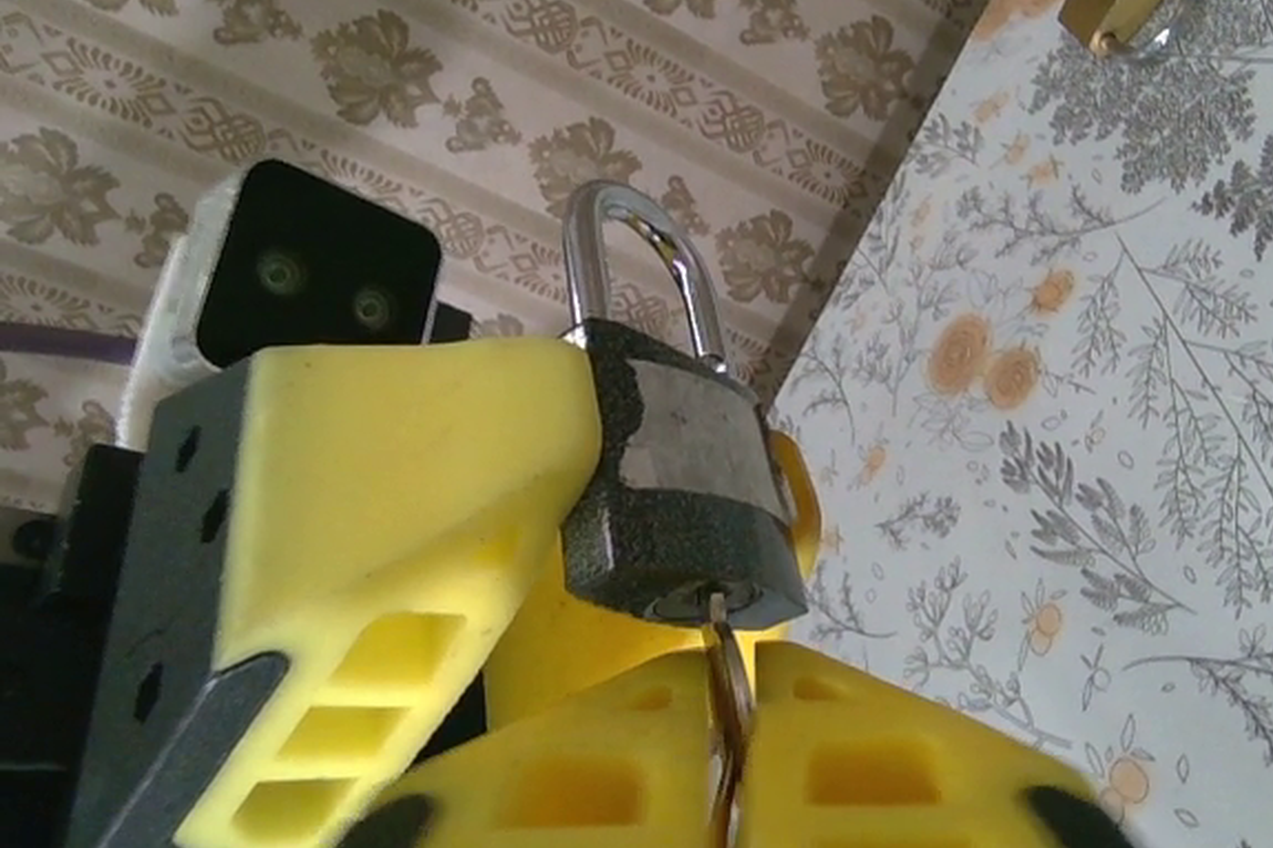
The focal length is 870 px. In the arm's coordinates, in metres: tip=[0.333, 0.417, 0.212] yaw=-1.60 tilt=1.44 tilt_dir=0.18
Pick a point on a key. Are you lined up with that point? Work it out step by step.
Key: pixel (716, 665)
Spot straight below the gripper: (725, 694)
Offset right in the image ≈ 0.009 m
Offset up in the image ≈ -0.004 m
Image right, in the arm's axes = (cos(yaw), sin(yaw)) = (cos(-1.60), sin(-1.60)) = (-0.029, -1.000)
Image up, in the arm's axes = (-sin(yaw), cos(yaw)) = (1.000, -0.029)
Move = offset right · image right + offset up · image up = 0.009 · (-0.029, -1.000) + (-0.004) · (1.000, -0.029) = (-0.004, -0.009) m
New position = tip + move = (0.333, 0.417) + (-0.004, -0.009) = (0.329, 0.408) m
Length of the move = √((-0.004)² + (-0.009)²) = 0.010 m
Lined up (within 0.02 m)? 0.010 < 0.02, so yes
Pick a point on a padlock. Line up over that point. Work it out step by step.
Padlock: pixel (676, 499)
Spot straight below the gripper: (725, 694)
Offset right in the image ≈ 0.018 m, after correcting for the viewing angle (in raw pixels, the point is left of the landing spot)
Offset up in the image ≈ 0.008 m
Image right, in the arm's axes = (cos(yaw), sin(yaw)) = (cos(-1.60), sin(-1.60)) = (-0.029, -1.000)
Image up, in the arm's axes = (-sin(yaw), cos(yaw)) = (1.000, -0.029)
Move = offset right · image right + offset up · image up = 0.018 · (-0.029, -1.000) + 0.008 · (1.000, -0.029) = (0.007, -0.018) m
New position = tip + move = (0.333, 0.417) + (0.007, -0.018) = (0.340, 0.399) m
Length of the move = √(0.007² + (-0.018)²) = 0.019 m
Lined up before moving (within 0.02 m)? 0.019 < 0.02, so yes
